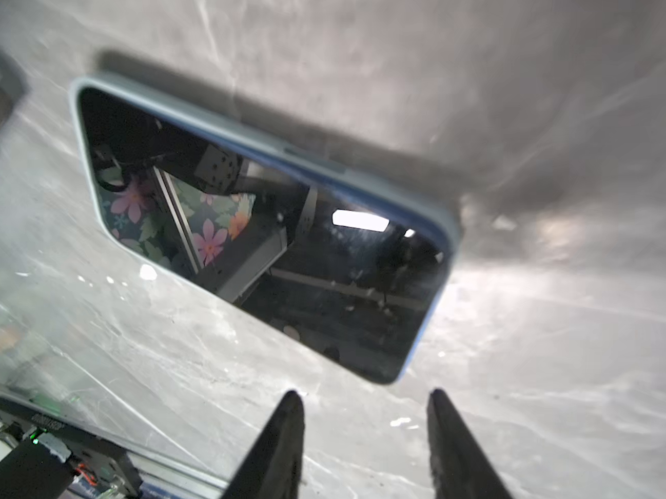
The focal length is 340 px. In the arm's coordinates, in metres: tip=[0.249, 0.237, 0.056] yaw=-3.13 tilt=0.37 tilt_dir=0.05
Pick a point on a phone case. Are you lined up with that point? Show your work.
Phone case: pixel (438, 286)
Going straight down, the gripper lands at: (396, 302)
Gap right in the image ≈ 0.014 m
Gap up in the image ≈ 0.011 m
Image right, in the arm's axes = (cos(yaw), sin(yaw)) = (cos(-3.13), sin(-3.13)) = (-1.000, -0.012)
Image up, in the arm's axes = (-sin(yaw), cos(yaw)) = (0.012, -1.000)
Move = gap right × image right + gap up × image up = 0.014 × (-1.000, -0.012) + 0.011 × (0.012, -1.000) = (-0.014, -0.011) m
New position = tip + move = (0.249, 0.237) + (-0.014, -0.011) = (0.235, 0.226) m
Distance to move = √((-0.014)² + (-0.011)²) = 0.018 m
Lined up (within 0.02 m)? 0.018 < 0.02, so yes
